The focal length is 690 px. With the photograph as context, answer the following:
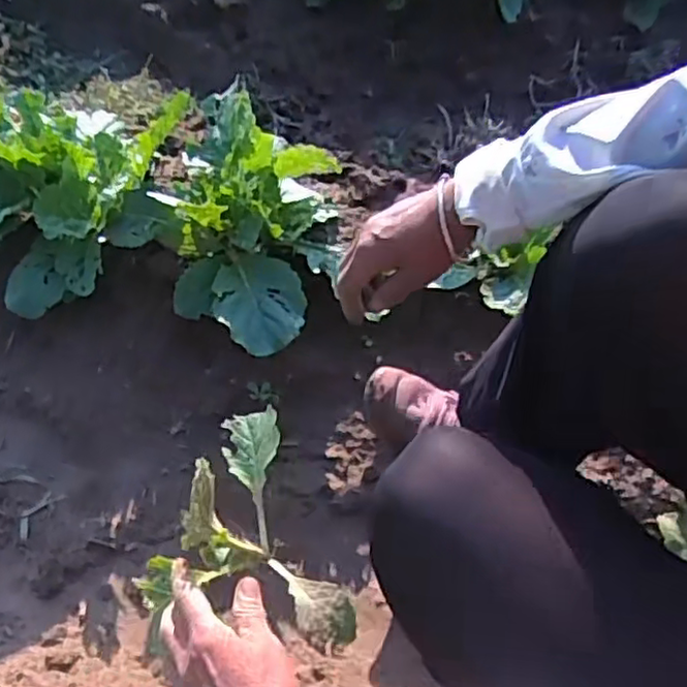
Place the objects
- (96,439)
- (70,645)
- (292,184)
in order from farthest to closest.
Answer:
(292,184)
(96,439)
(70,645)

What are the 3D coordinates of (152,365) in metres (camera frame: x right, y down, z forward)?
(-0.225, 0.027, 0.768)

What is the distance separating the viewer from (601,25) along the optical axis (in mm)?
1109

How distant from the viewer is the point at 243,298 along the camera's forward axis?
29.78 inches

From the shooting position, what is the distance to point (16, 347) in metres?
0.78

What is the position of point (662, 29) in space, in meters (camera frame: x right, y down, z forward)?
(0.457, -0.457, 1.124)

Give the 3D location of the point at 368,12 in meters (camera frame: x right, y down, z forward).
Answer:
(0.027, -0.510, 1.124)

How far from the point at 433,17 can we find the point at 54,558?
3.142 feet

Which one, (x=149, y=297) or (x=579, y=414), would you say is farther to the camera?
(x=149, y=297)

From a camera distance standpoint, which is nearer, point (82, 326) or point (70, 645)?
point (70, 645)

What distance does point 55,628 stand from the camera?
2.025ft

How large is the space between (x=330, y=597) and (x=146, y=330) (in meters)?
0.39

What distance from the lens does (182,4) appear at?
1.16 metres

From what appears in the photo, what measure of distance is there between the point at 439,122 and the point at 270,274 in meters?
0.44

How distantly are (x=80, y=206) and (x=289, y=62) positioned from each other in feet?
1.77

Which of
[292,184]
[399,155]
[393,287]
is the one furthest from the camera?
[399,155]

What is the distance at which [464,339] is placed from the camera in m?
0.82

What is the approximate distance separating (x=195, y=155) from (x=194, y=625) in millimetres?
575

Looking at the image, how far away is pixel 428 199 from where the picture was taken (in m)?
0.50

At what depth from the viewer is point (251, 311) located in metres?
0.75

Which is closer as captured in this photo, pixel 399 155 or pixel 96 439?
pixel 96 439

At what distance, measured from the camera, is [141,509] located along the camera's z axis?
2.359 ft

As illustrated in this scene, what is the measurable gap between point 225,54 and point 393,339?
61.1 cm
